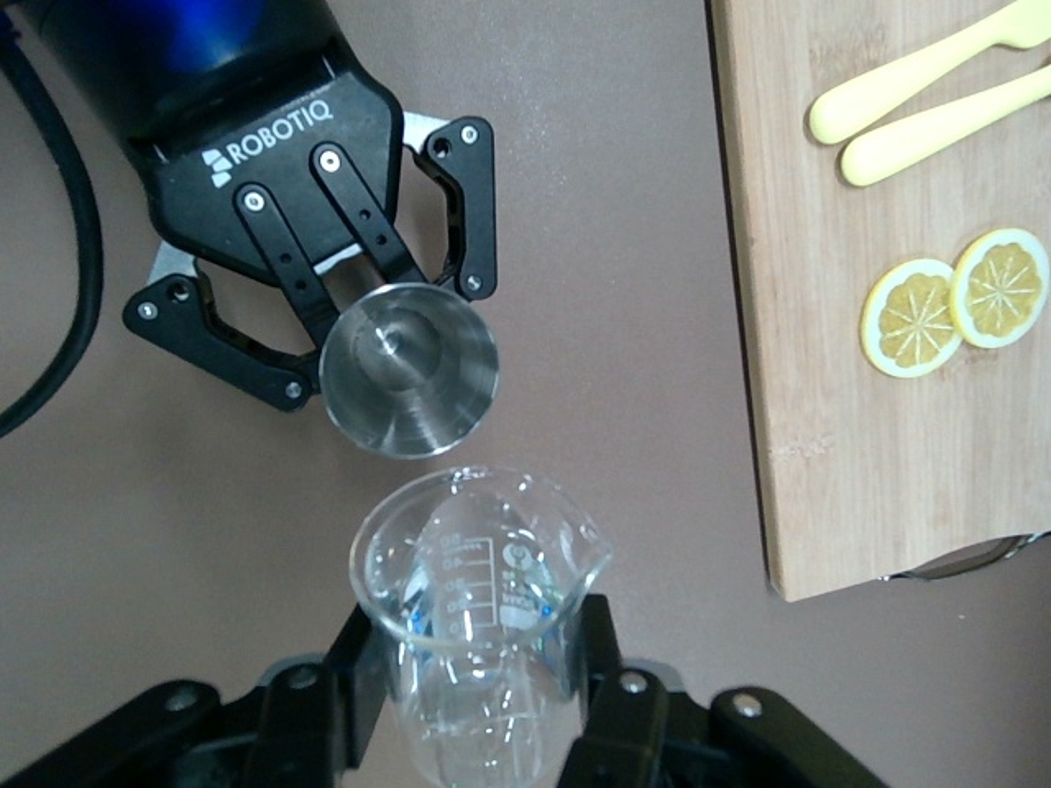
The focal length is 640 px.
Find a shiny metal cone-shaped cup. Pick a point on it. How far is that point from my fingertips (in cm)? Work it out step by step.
Where the fingertips would meet: pixel (487, 627), depth ≈ 16.4 cm
Shiny metal cone-shaped cup: pixel (411, 368), depth ≈ 14.8 cm
Forward = object depth − fingertip depth = 14.8 − 16.4 = -1.6 cm
Right of the fingertips ≈ -1.7 cm
Down from the fingertips ≈ -6.6 cm
Distance = √(forward² + right² + down²) = √((-1.6)² + (-1.7)² + (-6.6)²) = 7.0 cm
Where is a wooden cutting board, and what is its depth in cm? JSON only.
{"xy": [889, 475], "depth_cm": 33.8}
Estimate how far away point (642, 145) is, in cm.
28.8
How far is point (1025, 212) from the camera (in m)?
0.306
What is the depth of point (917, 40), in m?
0.275
